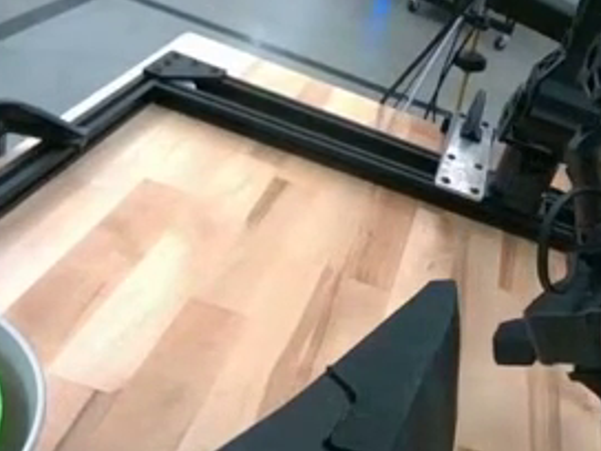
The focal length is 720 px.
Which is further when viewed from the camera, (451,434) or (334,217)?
(334,217)

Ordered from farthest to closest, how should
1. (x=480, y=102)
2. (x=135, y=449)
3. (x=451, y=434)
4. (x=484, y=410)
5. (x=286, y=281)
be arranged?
(x=480, y=102) → (x=286, y=281) → (x=484, y=410) → (x=135, y=449) → (x=451, y=434)

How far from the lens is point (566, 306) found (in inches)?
14.31

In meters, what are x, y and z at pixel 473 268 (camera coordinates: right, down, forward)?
(0.154, 0.039, 0.624)

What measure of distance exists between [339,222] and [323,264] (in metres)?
0.06

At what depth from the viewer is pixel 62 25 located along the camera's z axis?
2.77m

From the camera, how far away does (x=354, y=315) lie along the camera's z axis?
21.38 inches

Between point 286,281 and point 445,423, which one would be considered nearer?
point 445,423

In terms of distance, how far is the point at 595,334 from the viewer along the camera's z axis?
1.141 ft

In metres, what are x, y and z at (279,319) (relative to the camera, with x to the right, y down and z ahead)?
(-0.012, 0.066, 0.523)

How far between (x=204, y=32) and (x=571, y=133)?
8.496 ft

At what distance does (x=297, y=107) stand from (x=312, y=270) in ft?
0.78

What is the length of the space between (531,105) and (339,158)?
0.20 m

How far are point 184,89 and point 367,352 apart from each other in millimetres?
674

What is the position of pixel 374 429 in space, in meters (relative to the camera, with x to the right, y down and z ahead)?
(0.007, 0.018, 0.064)

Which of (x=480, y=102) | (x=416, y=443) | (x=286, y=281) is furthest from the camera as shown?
(x=480, y=102)

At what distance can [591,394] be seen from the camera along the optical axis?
52.2 centimetres

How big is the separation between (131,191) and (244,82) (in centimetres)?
21.0

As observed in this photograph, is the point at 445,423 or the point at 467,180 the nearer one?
the point at 445,423

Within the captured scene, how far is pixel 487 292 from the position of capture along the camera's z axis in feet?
1.97

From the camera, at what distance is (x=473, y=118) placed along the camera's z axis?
2.669 ft

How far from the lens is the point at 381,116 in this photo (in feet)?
2.66

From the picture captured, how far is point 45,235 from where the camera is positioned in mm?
544
